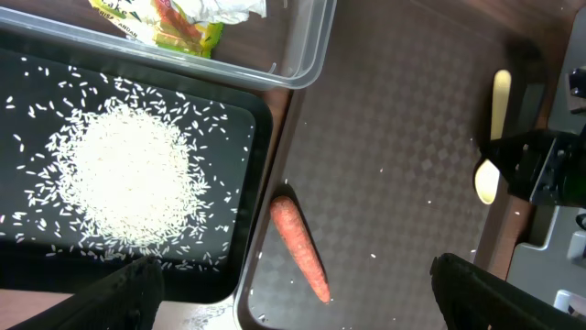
**Question:** Does steering the gripper right carry it toward the black tray near (61, 273)? Reply YES or NO.
**Answer:** NO

**Question:** i want the black tray near (61, 273) where the carrot near (286, 215) is. how far left/right, up/down and forward/back in camera terms?
**Answer:** 19.2 cm right, 4.5 cm up and 3.3 cm forward

